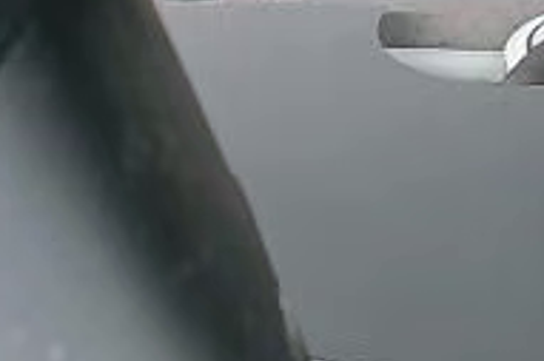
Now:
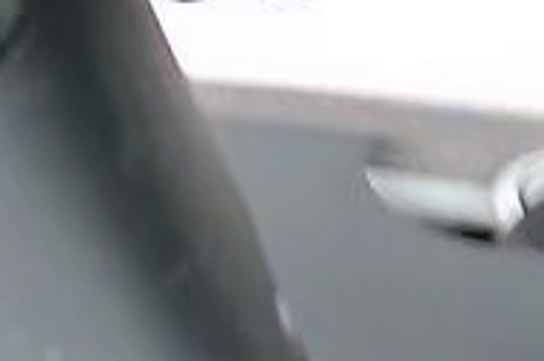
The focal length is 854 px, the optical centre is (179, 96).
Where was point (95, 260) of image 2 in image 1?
on the gripper
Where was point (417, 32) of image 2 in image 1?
out of view
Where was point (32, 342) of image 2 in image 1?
on the gripper
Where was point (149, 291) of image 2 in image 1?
on the gripper
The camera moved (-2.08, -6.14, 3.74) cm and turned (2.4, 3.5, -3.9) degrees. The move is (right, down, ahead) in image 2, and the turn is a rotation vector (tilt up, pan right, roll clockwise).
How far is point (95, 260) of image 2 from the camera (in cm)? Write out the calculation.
Match in image 1: it moves with the camera, so can't triangulate
Estimated depth: about 7.0 cm
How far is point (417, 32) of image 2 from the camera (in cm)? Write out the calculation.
Match in image 1: out of view, so can't triangulate
Estimated depth: about 63.2 cm
